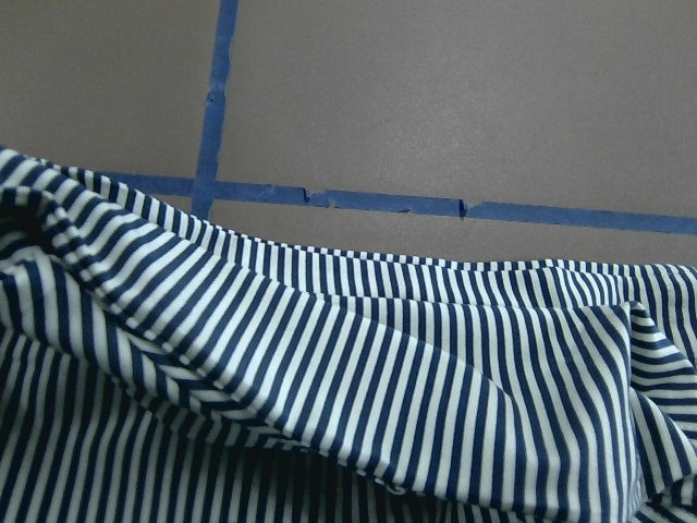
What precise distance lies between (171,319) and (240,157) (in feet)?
0.333

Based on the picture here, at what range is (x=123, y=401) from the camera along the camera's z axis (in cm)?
19.4

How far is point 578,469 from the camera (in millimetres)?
172

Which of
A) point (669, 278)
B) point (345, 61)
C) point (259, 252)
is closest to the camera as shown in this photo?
point (259, 252)

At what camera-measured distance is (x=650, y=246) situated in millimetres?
256

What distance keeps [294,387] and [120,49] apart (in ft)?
0.671

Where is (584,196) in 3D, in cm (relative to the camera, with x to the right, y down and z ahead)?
(12.2, -3.3, 26.3)

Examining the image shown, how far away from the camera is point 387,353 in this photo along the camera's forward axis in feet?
0.616

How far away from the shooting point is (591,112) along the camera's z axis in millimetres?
286

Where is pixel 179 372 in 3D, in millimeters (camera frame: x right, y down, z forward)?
(-59, 39, 173)

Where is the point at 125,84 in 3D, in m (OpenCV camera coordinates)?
(-0.114, -0.089, 0.256)

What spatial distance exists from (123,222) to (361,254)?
0.330ft

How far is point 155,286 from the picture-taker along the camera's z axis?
0.180 metres

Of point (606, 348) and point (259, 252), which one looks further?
point (259, 252)

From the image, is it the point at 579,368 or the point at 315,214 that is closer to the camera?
the point at 579,368

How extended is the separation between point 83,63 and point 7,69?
36 mm

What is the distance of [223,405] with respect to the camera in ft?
0.571

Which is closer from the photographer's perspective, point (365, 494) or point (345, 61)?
point (365, 494)

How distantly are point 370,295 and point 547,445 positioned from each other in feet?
0.290

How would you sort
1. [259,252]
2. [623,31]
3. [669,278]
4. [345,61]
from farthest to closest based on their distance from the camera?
[623,31] → [345,61] → [669,278] → [259,252]

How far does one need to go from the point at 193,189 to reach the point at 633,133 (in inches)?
9.51

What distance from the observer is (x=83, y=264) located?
0.589 ft

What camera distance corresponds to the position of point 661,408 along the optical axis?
0.691ft
